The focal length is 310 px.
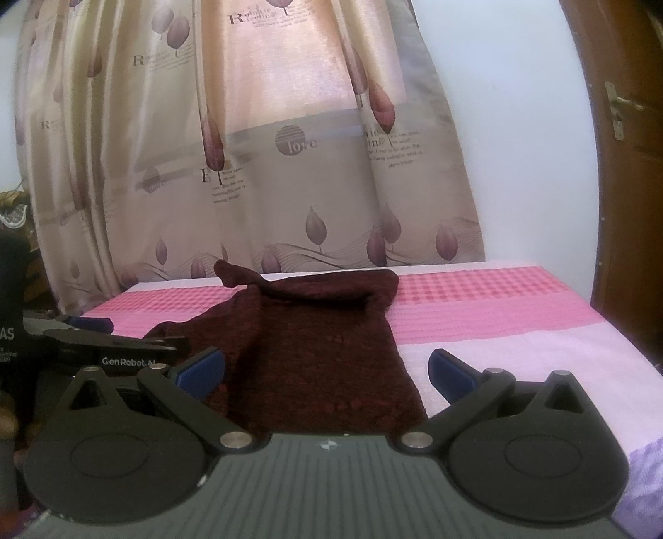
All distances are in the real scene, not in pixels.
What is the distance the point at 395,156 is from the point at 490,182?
239 mm

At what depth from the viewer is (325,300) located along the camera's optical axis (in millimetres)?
499

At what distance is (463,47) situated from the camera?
53.5 centimetres

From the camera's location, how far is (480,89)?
22.09 inches

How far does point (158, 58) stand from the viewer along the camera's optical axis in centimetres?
66.8

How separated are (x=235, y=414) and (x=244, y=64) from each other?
77.9 centimetres

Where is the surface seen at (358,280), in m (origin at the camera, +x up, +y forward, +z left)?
(-0.010, 0.538, -0.058)

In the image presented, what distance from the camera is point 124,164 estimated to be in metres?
0.75

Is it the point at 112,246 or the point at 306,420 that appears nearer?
the point at 306,420

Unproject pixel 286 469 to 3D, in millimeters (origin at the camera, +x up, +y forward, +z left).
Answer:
(-35, 47, 7)

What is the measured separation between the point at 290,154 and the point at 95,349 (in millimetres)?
658

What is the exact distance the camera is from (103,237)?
0.80 metres

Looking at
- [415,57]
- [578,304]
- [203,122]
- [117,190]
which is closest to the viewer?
[578,304]

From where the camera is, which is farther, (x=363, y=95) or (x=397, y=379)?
(x=363, y=95)

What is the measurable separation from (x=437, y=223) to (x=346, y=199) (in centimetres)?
22.3

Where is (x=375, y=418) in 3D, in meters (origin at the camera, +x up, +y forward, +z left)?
(-0.127, 0.250, -0.044)

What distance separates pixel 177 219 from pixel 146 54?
1.845 ft

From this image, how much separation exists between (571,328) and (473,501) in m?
0.46

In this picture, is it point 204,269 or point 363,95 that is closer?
point 363,95

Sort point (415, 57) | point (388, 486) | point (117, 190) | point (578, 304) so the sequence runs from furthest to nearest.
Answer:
1. point (117, 190)
2. point (415, 57)
3. point (578, 304)
4. point (388, 486)

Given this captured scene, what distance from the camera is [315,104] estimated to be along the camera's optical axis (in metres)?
0.65

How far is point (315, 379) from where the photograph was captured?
31.3 cm

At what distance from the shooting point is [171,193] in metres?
0.79
